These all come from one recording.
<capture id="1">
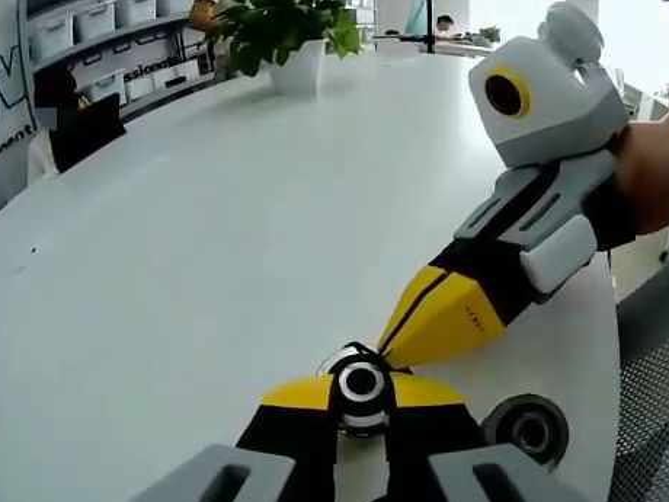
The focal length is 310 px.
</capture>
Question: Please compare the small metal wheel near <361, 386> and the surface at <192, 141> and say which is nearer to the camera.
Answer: The small metal wheel near <361, 386>

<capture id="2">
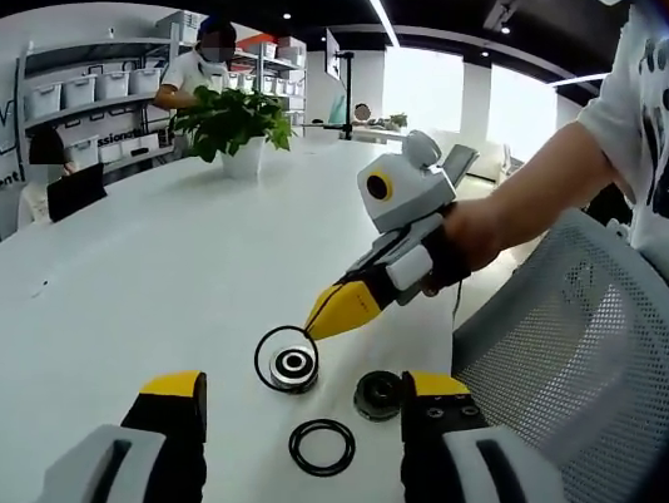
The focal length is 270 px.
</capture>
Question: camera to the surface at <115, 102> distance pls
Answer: 127.0 centimetres

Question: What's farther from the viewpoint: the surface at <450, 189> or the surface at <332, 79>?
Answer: The surface at <332, 79>

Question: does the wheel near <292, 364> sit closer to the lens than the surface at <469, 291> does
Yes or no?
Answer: Yes

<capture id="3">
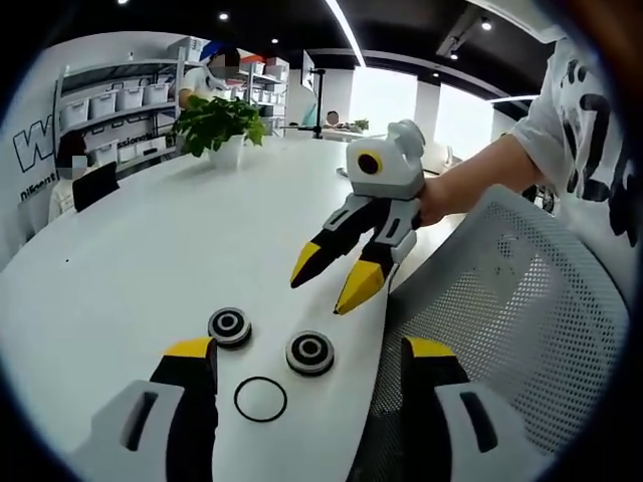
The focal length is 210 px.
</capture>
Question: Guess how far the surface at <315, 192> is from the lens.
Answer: 54.1 centimetres

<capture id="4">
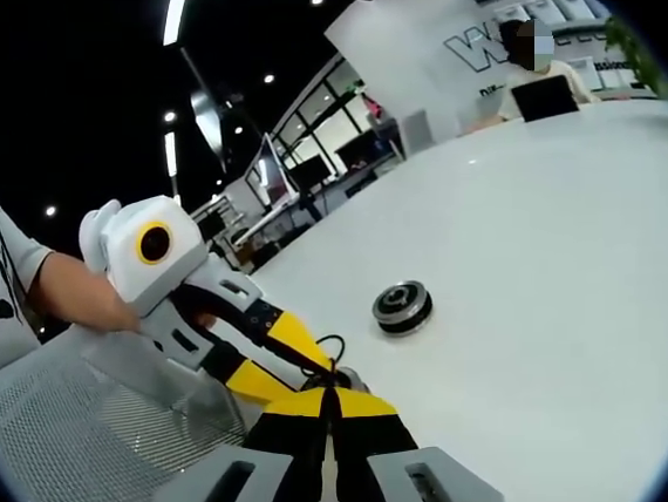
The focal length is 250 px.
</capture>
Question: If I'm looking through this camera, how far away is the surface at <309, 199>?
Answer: 92.8 centimetres

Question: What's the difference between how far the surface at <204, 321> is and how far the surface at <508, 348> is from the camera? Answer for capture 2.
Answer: 5.5 centimetres

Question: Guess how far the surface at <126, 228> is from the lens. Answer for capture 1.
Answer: 28.4 centimetres

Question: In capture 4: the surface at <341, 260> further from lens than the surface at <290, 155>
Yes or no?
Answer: No

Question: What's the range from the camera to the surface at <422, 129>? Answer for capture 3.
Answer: 404.2 centimetres

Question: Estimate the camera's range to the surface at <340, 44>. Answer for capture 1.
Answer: 56.7 centimetres

